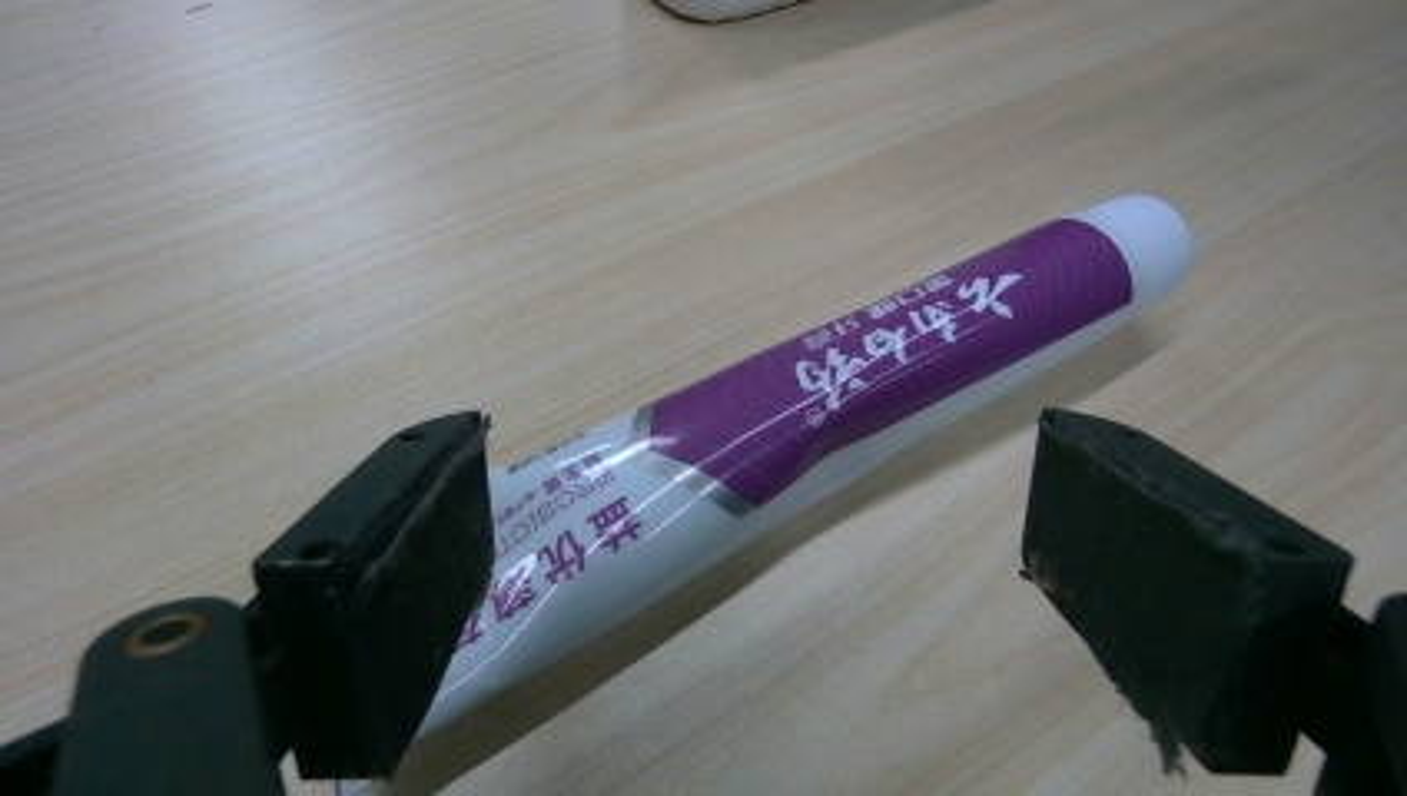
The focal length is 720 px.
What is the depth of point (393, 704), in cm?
6.9
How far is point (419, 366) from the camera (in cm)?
16.5
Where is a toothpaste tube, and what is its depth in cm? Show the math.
Location: (638, 502)
Edges: (738, 367), (815, 499)
Size in pixels = √((815 − 738)² + (499 − 367)²) = 153 px
Real size ≈ 2.9 cm
Distance = focal length × real size ÷ size in pixels = 720 × 2.9 ÷ 153 = 13.6 cm
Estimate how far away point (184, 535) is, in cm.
13.8
